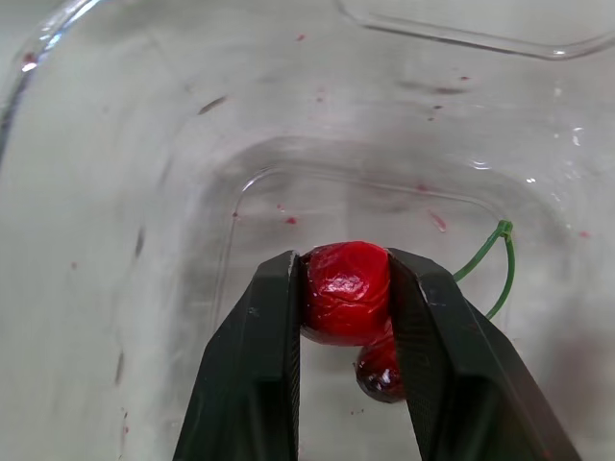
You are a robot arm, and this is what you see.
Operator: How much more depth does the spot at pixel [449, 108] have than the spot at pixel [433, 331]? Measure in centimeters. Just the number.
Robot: 6.5
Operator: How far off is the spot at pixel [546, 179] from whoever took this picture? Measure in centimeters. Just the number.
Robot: 12.8
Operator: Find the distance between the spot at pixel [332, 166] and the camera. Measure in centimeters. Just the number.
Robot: 13.1
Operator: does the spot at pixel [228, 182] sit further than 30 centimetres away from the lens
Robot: Nope
